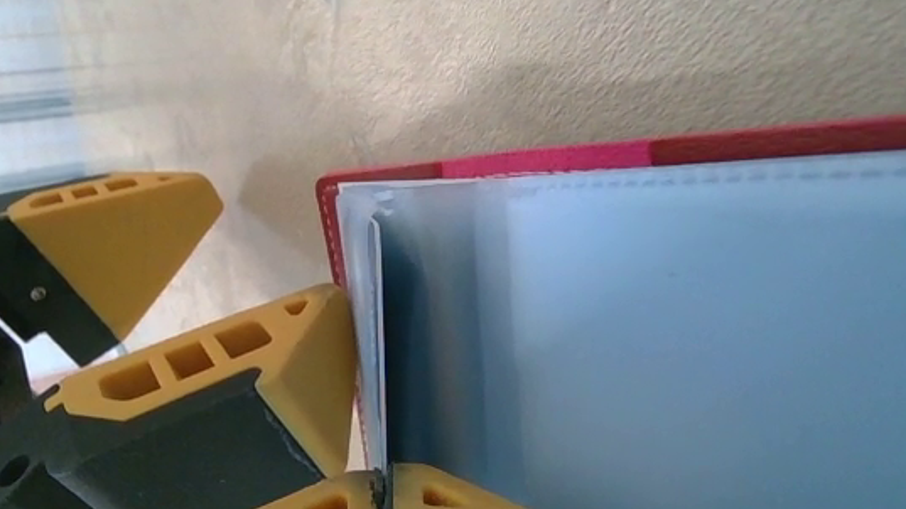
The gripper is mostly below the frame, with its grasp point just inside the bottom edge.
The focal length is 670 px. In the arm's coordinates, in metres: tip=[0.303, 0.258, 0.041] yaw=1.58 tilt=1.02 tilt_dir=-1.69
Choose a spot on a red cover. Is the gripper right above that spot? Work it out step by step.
Red cover: at (903, 132)
Spot straight below the gripper: (496, 452)
Offset right in the image ≈ 0.039 m
Offset up in the image ≈ 0.055 m
Image right, in the arm's axes = (cos(yaw), sin(yaw)) = (cos(1.58), sin(1.58)) = (-0.009, 1.000)
Image up, in the arm's axes = (-sin(yaw), cos(yaw)) = (-1.000, -0.009)
Move = offset right * image right + offset up * image up = 0.039 * (-0.009, 1.000) + 0.055 * (-1.000, -0.009) = (-0.055, 0.039) m
Target = tip + move = (0.303, 0.258) + (-0.055, 0.039) = (0.248, 0.297) m
Length of the move = sqrt((-0.055)^2 + 0.039^2) = 0.067 m
Lined up (within 0.02 m)? 0.067 >= 0.02, so no
